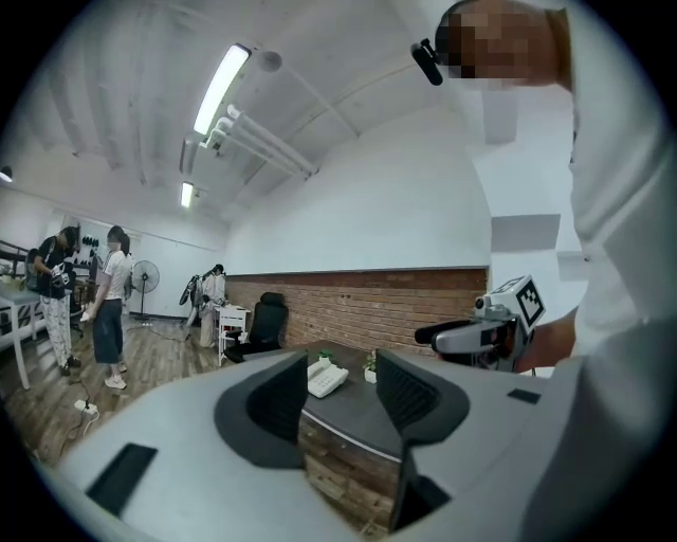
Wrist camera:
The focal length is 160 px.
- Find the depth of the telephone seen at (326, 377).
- 66.7 cm
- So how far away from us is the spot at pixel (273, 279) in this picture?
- 230.5 cm
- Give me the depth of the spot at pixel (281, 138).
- 168.0 cm
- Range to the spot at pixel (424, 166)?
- 103.4 cm
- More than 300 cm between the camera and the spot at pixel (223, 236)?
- yes
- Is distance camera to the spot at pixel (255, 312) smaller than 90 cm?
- no
